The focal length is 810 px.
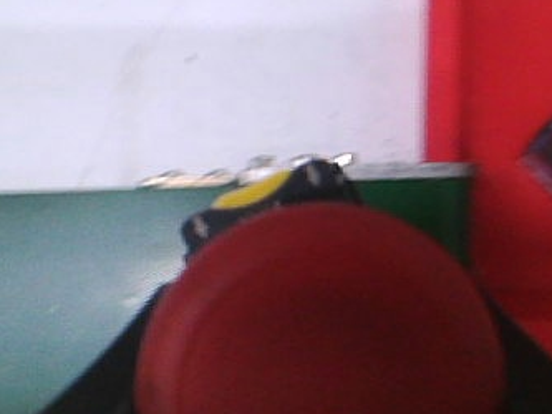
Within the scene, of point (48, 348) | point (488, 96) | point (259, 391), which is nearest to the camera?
point (259, 391)

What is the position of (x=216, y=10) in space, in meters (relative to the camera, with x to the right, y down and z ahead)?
(-0.026, -0.084, 0.344)

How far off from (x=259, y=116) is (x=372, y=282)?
263 millimetres

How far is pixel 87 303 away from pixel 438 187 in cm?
11.9

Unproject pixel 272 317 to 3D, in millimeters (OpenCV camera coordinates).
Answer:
(0, 10, 80)

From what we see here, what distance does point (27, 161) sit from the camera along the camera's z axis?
1.109 ft

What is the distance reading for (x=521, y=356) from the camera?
0.091 m

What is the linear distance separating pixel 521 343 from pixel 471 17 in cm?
26.9

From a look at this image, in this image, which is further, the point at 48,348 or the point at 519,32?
the point at 519,32

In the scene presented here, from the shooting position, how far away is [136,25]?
1.126 ft

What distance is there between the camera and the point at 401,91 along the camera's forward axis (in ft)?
1.112

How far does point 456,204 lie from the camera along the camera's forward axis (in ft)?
0.873

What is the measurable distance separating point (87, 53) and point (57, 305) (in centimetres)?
12.1

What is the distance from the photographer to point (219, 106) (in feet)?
1.115

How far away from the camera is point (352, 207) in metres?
0.088

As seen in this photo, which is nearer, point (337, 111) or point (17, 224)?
point (17, 224)

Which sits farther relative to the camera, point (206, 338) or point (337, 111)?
point (337, 111)

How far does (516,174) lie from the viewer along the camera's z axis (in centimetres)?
33.4

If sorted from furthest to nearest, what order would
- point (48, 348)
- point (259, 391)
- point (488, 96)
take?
point (488, 96) → point (48, 348) → point (259, 391)

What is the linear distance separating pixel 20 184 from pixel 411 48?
0.562 feet

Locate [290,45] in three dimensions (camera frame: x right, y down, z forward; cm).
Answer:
(0.6, -6.9, 34.2)

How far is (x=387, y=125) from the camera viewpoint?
33.8 cm

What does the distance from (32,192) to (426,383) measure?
21.3 centimetres
